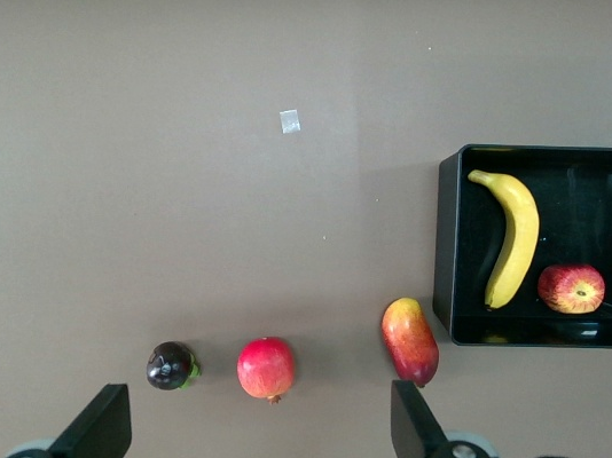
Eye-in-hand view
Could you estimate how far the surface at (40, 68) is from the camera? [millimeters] 595 millimeters
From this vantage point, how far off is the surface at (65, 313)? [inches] 24.5 inches
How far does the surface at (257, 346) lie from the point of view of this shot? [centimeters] 58.7 centimeters
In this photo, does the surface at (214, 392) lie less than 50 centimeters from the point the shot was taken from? Nope
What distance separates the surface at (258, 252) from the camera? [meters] 0.623 meters
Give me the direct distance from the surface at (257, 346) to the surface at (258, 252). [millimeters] 128 millimeters
